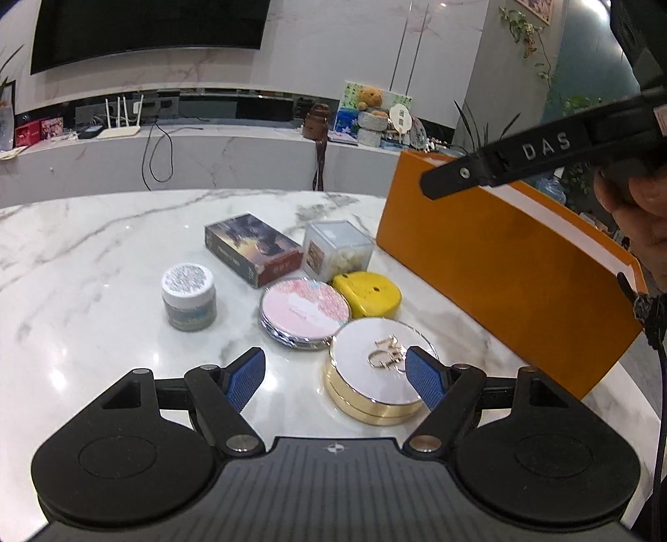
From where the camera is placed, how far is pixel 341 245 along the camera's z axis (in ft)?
0.85

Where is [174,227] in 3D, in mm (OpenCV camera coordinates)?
(-183, -59, 318)

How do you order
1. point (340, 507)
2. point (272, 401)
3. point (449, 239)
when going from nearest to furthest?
point (340, 507) < point (272, 401) < point (449, 239)

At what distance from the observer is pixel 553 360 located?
218mm

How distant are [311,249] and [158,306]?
142mm

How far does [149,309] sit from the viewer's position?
0.707 ft

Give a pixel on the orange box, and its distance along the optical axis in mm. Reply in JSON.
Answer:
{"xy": [500, 267], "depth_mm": 248}

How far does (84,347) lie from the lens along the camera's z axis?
0.17m

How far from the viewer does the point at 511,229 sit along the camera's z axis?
231 mm

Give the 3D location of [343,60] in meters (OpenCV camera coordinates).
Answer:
(0.040, -1.073, 1.257)

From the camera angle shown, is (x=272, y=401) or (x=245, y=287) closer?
(x=272, y=401)

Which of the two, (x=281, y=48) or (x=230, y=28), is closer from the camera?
(x=230, y=28)

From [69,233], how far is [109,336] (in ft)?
0.65

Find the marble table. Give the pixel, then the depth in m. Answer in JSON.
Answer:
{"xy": [84, 249], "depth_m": 0.251}

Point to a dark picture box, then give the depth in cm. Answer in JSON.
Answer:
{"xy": [252, 247], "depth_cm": 27.1}

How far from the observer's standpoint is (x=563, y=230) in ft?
1.17

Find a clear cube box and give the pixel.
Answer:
(337, 249)

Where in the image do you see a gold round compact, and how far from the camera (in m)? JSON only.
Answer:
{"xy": [382, 370], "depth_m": 0.182}

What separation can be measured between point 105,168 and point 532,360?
1497mm

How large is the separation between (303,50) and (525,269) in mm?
1468

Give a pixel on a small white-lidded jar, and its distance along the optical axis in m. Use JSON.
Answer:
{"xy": [190, 296], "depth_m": 0.192}

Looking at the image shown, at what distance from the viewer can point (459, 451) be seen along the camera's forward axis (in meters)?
0.06

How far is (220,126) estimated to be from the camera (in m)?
1.26
